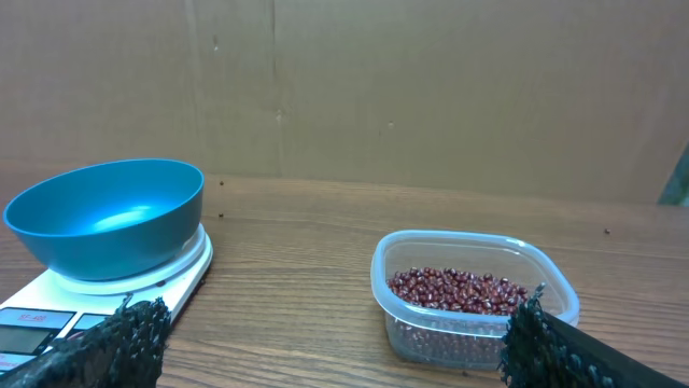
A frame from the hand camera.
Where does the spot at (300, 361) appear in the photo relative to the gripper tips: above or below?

below

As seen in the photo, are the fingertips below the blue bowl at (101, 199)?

yes

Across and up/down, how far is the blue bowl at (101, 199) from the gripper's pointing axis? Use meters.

0.279 m to the left, 0.103 m down

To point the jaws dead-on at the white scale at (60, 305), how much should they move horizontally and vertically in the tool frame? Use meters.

0.253 m to the left, 0.150 m down

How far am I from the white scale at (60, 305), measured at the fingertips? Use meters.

approximately 0.337 m

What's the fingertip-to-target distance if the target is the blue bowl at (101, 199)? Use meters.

approximately 0.412 m

